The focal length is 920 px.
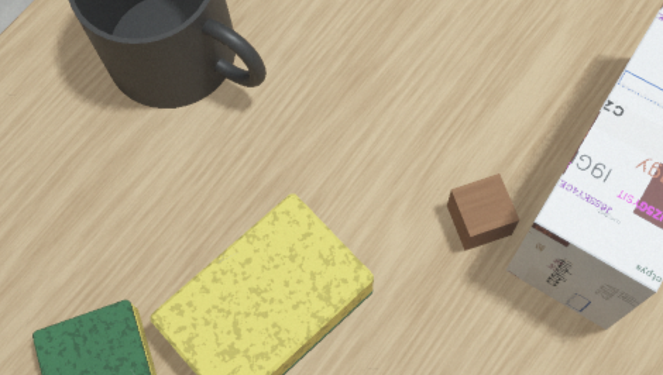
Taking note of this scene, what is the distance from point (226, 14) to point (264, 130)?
0.08 meters

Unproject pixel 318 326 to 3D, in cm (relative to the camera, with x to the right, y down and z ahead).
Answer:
(-0.7, 7.5, 50.2)

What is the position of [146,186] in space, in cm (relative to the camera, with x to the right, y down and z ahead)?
(-11.4, 0.0, 57.0)

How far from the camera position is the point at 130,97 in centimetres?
58.8

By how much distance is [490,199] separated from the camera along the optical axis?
1.733 ft

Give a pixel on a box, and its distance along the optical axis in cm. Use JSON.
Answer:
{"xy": [651, 155], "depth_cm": 46.2}

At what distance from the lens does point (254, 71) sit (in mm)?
532

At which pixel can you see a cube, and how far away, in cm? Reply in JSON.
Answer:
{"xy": [483, 212], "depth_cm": 52.6}

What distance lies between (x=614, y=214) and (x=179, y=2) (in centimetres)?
31.6

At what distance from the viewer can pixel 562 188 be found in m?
0.46

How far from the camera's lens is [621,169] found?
0.46m

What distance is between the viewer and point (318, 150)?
574 mm

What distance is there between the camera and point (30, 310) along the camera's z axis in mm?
546

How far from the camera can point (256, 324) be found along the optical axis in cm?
50.3
